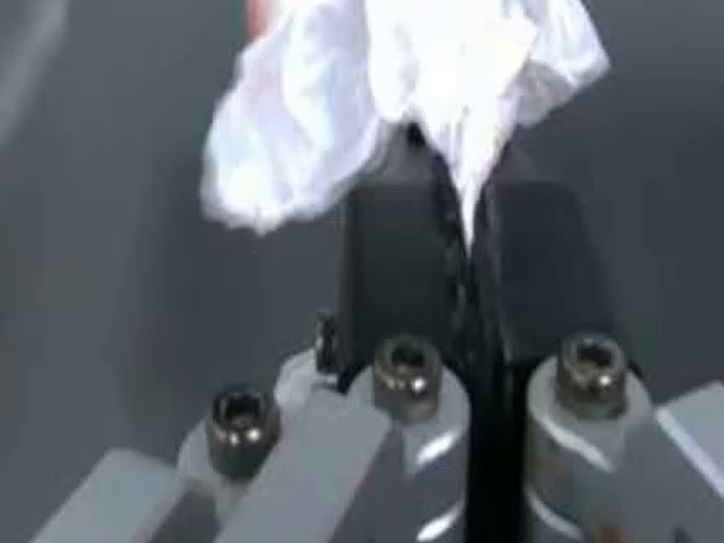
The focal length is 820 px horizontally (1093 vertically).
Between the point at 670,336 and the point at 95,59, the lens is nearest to the point at 670,336.
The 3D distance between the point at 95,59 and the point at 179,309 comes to 0.098 m.
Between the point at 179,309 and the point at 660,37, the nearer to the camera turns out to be the point at 179,309.
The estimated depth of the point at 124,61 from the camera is 0.285 m.
